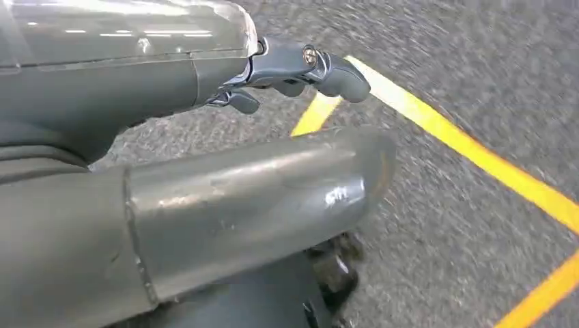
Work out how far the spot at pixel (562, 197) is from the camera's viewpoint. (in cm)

64.6 cm

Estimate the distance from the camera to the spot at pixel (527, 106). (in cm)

64.2 cm

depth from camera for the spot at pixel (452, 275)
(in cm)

69.6 cm

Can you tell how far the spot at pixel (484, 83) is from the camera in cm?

65.0 cm

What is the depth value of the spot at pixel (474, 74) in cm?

65.1 cm

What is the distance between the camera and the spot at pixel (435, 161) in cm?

68.0 cm

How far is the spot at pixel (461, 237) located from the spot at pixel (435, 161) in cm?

19.1 cm

